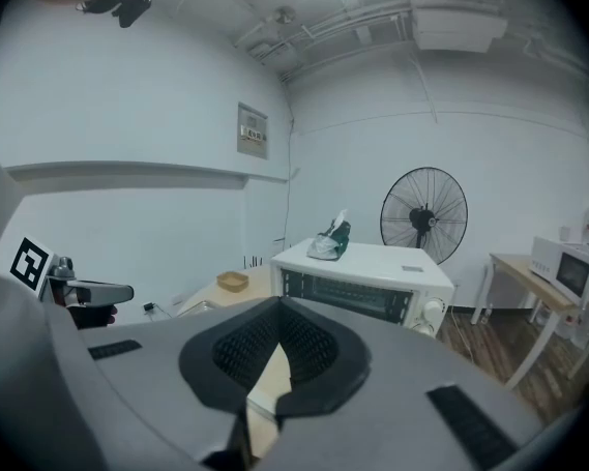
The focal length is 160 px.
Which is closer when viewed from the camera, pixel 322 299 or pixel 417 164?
pixel 322 299

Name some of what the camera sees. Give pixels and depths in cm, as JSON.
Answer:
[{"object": "placard", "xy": [252, 131], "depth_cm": 145.0}]

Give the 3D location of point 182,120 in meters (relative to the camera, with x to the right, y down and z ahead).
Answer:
(-0.837, -0.864, 0.833)

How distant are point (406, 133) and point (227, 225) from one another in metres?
2.108

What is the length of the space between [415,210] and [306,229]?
1276 millimetres

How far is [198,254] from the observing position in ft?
4.156

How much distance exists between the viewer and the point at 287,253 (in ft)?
1.458

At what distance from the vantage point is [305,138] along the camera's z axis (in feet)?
6.071

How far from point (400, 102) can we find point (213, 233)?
2.398 metres

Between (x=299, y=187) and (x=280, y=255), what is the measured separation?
5.685ft

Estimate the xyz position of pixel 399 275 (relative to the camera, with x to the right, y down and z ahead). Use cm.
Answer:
(21.5, 8.5, 29.1)

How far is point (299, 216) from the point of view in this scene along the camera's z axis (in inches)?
82.11

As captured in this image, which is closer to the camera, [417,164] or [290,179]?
[417,164]

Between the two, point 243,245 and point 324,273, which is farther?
point 243,245

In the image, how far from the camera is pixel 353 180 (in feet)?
5.469

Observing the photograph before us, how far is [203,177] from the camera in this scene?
121.7 cm

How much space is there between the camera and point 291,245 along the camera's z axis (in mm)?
2206

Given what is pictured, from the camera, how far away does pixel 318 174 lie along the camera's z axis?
6.106 feet
